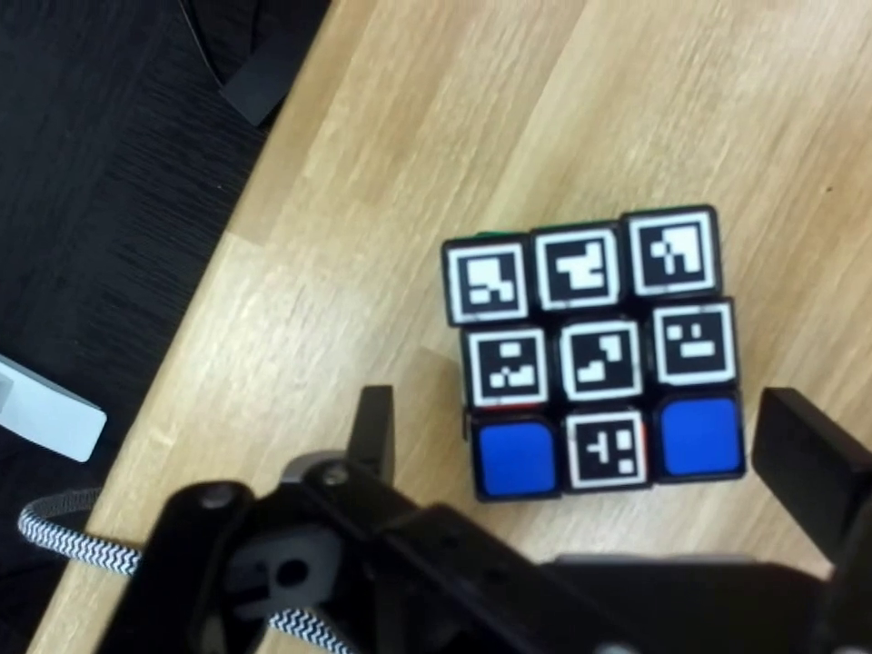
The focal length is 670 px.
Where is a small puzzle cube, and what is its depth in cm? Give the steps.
Position in the image: (588, 310)
Edge pixels: (462, 368), (735, 339)
Size in pixels = √((735 - 462)² + (368 - 339)²) = 275 px
Real size ≈ 5.4 cm
Distance from the camera = focal length × real size / size in pixels = 670 × 5.4 / 275 = 13.2 cm
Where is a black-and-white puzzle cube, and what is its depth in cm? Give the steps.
Position in the image: (673, 234)
Edge pixels: (669, 209), (676, 297)
Size in pixels = √((676 - 669)² + (297 - 209)²) = 88 px
Real size ≈ 1.7 cm
Distance from the camera = focal length × real size / size in pixels = 670 × 1.7 / 88 = 12.9 cm
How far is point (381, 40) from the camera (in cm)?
18.8
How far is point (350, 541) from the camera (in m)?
0.101
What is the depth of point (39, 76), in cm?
96.6
